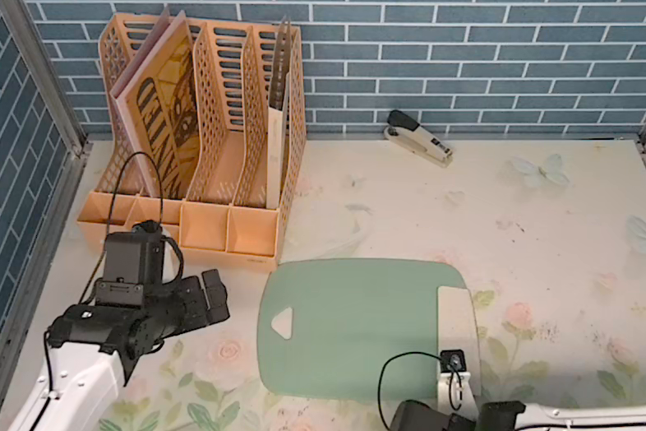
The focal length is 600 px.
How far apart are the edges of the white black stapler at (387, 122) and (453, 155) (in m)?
0.148
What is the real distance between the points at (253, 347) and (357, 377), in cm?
16.9
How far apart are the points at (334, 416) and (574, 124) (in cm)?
77.8
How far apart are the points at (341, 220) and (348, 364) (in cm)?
28.1
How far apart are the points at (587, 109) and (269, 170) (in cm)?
69.2
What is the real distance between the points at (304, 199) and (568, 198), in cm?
50.5
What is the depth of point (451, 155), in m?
1.187
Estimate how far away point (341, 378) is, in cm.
91.6
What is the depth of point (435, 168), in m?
1.191
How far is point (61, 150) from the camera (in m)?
1.236
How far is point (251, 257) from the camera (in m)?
1.011
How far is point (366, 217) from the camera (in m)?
1.115
